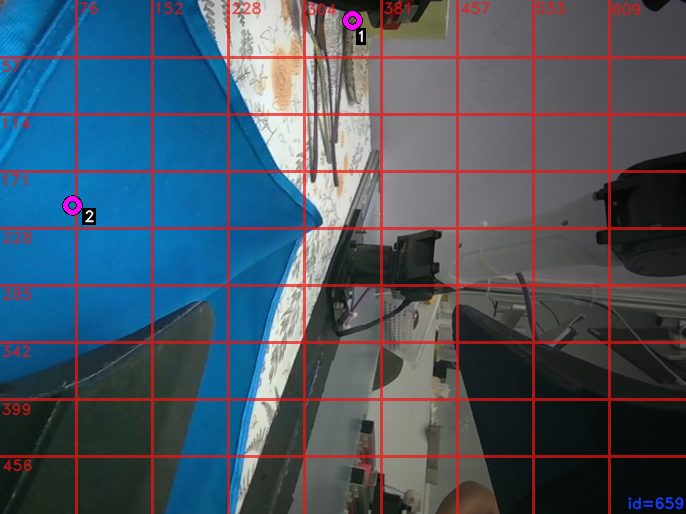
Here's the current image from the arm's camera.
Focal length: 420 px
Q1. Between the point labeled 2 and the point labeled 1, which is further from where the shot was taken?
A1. the point labeled 1

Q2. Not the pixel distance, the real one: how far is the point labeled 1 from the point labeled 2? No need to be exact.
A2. 46 cm

